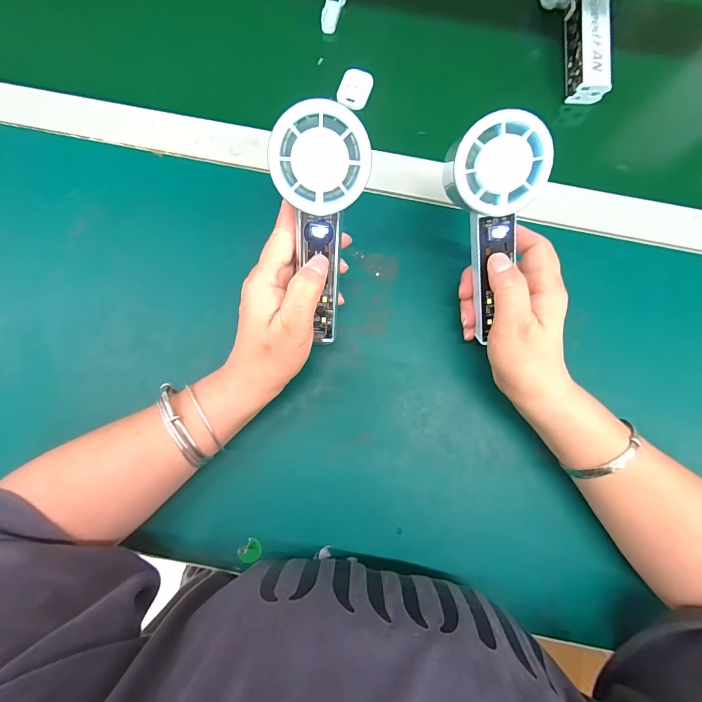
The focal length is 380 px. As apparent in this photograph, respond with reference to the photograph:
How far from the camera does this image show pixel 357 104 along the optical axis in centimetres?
37.1

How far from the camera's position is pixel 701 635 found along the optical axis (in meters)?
0.243

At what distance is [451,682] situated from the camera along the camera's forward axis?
19.5 cm

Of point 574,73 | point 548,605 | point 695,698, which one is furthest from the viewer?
point 574,73

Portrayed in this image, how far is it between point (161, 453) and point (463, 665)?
224 millimetres

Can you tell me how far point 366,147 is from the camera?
213 millimetres

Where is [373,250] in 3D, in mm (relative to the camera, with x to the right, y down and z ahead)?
(20, -94, 348)

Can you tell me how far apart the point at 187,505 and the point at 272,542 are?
0.077 meters

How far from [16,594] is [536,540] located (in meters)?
0.353

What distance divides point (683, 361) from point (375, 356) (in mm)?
279

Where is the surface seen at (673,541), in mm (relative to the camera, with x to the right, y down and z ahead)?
(217, 128, 258)

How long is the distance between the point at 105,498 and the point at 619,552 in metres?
0.389

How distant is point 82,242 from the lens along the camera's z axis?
0.342 metres

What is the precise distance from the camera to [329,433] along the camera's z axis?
32.5 cm

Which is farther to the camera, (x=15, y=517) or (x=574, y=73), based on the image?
(x=574, y=73)

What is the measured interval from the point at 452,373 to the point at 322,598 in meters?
0.199

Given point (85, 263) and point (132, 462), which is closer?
point (132, 462)

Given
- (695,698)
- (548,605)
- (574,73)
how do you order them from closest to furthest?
(695,698)
(548,605)
(574,73)

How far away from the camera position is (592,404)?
0.270 meters

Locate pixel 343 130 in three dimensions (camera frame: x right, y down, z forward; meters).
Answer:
(-0.005, -0.123, 0.210)

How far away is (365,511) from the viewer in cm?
31.7

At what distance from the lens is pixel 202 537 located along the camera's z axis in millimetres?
304
